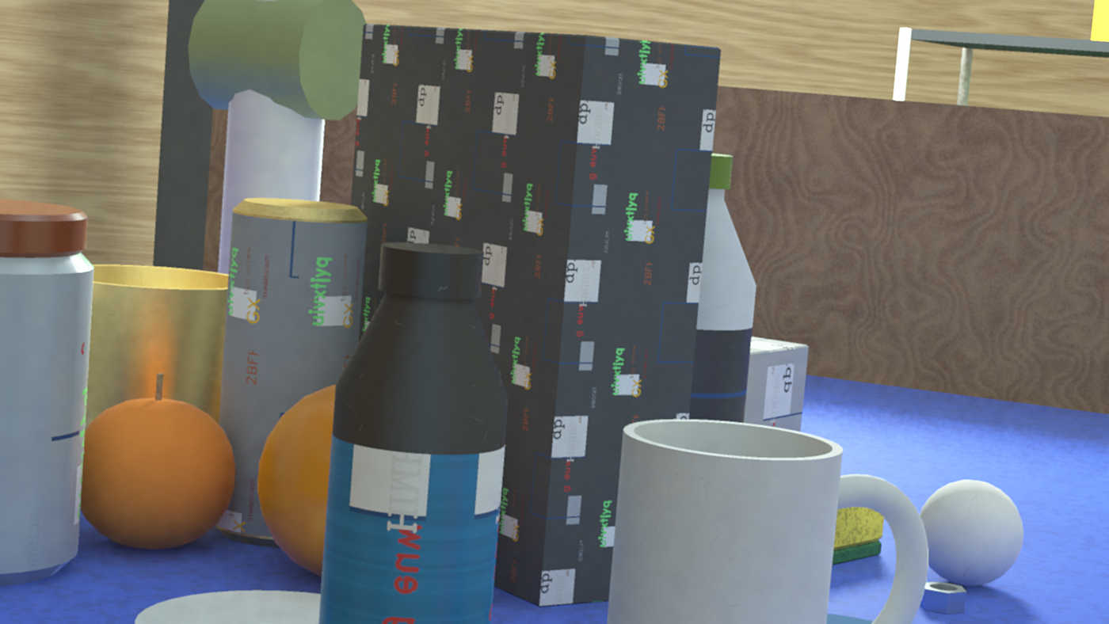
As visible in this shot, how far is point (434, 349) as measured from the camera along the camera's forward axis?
0.613 metres

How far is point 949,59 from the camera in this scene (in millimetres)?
4041

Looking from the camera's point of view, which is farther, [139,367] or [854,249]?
[854,249]

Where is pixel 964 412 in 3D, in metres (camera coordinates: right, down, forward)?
(0.262, 0.064, 1.373)

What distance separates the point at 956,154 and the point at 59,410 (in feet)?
2.739

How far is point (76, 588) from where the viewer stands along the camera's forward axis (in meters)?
0.757

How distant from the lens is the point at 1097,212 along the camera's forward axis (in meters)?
1.414

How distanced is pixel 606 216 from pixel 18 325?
20.9cm

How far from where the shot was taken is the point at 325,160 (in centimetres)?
162.9

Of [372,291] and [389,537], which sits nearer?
[389,537]

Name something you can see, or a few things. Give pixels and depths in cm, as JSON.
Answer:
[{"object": "box", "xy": [560, 245], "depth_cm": 77.2}, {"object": "bottle", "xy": [417, 451], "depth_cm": 60.9}]

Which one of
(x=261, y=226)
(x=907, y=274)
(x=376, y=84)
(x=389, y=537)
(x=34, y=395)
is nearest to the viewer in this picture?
(x=389, y=537)

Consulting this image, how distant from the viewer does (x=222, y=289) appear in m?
0.884

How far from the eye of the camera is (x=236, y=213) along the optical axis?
84.0cm

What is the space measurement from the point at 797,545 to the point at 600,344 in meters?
0.178

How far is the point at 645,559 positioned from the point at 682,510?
20mm

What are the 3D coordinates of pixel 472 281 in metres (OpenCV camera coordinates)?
(-0.024, -0.009, 0.621)

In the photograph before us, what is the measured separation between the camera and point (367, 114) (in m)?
0.890
